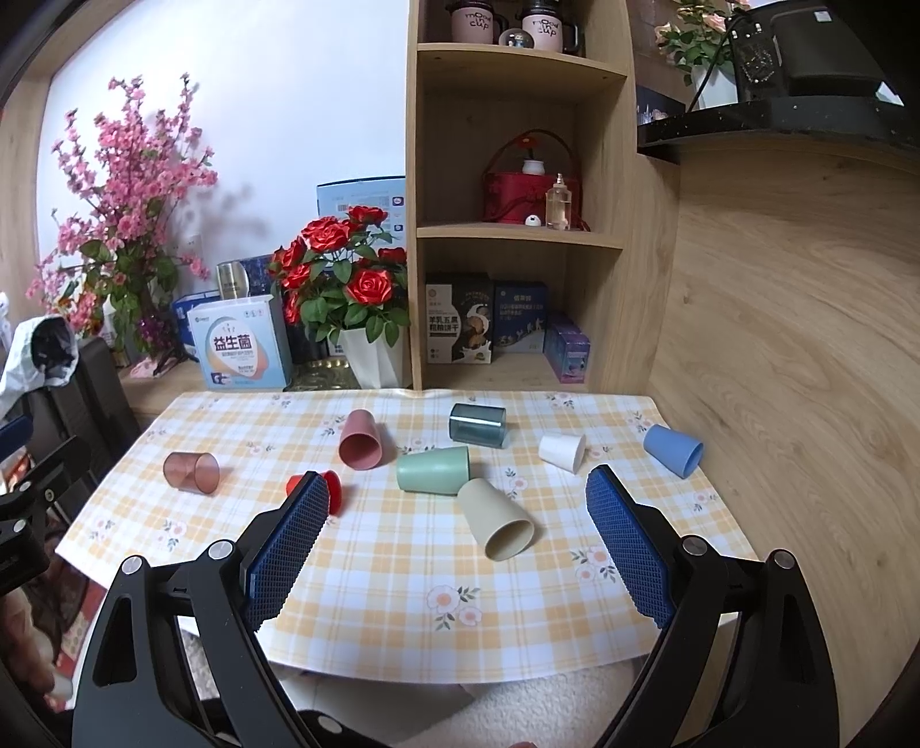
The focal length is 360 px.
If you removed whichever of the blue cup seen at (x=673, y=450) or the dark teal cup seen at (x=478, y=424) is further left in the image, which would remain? the blue cup
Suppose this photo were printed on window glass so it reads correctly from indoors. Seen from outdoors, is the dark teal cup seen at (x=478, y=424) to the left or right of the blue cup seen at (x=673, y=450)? right
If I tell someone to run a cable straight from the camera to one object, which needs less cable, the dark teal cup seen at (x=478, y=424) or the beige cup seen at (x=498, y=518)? the beige cup
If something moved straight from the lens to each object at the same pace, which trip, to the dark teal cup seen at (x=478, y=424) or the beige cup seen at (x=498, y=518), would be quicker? the beige cup
